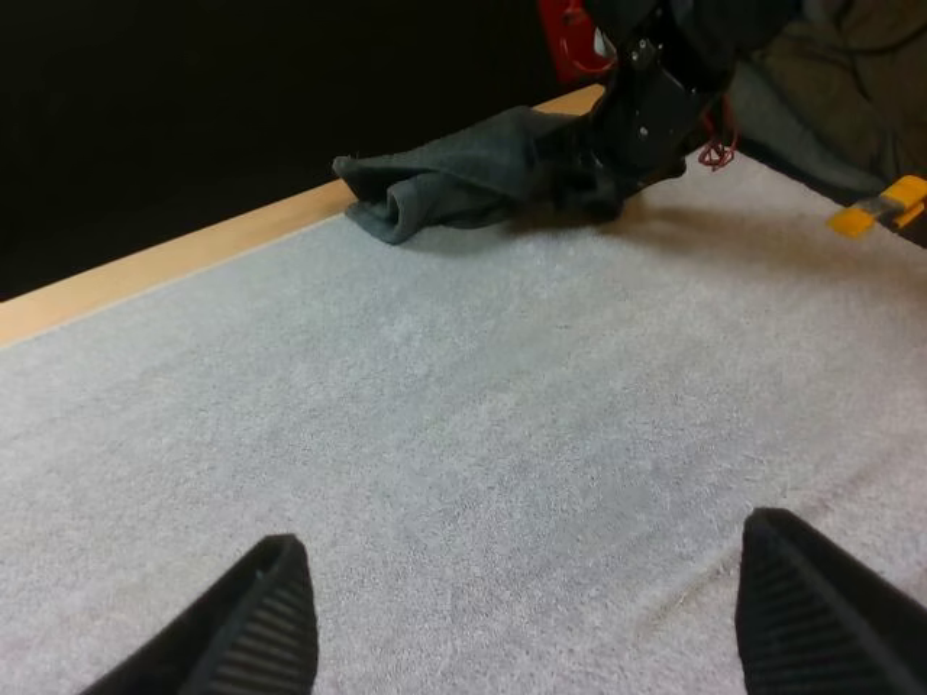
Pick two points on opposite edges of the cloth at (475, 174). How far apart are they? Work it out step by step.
Physical size ≈ 7.7 cm
Edge pixels: (470, 128), (482, 224)
Size in pixels = sqrt((482 - 470)^2 + (224 - 128)^2) = 97 px
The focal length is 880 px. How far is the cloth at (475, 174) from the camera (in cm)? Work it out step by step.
Depth = focal length * physical size / size in pixels = 880 * 7.7 / 97 = 69.9 cm
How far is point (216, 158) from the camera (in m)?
0.761
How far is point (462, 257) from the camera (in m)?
0.697
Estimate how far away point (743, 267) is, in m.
0.695
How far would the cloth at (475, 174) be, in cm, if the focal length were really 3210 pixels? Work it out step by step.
Depth = focal length * physical size / size in pixels = 3210 * 7.7 / 97 = 254.8 cm
